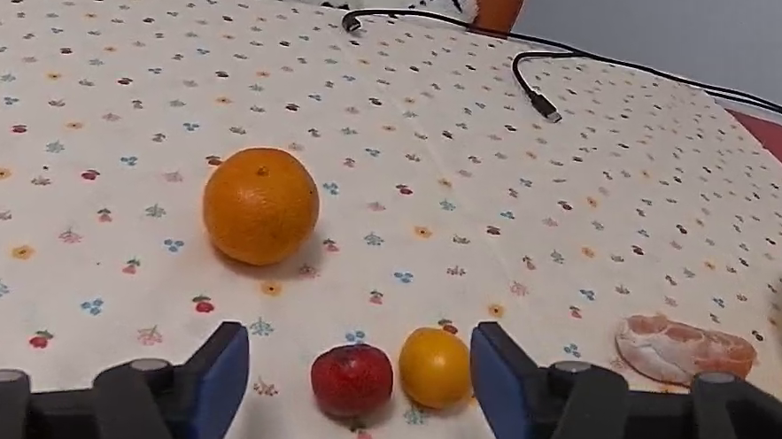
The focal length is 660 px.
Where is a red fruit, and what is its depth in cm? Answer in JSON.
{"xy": [352, 380], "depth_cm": 18.5}
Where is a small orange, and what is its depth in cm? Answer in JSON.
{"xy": [434, 366], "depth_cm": 19.9}
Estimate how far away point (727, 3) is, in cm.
112.3
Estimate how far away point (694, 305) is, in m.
0.299
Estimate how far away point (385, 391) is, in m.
0.190
